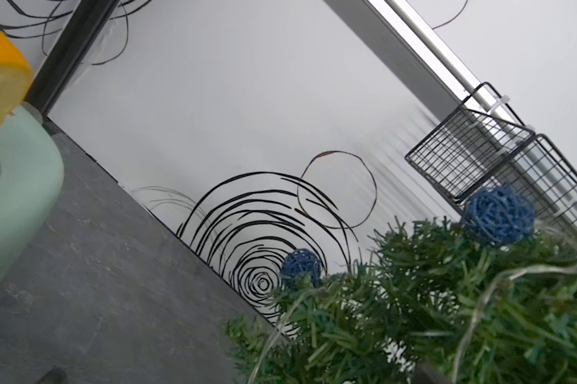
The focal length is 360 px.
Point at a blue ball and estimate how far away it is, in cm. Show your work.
Location: (499, 216)
Endpoints: (479, 238), (519, 195)
Span in the image = sqrt((519 - 479)^2 + (238 - 195)^2) = 59 px
True span: about 2.9 cm
Distance from the camera = focal length * true span / span in the image = 360 * 2.9 / 59 = 17.7 cm
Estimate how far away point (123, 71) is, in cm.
54.7
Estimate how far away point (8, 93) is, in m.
0.124
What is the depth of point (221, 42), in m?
0.521
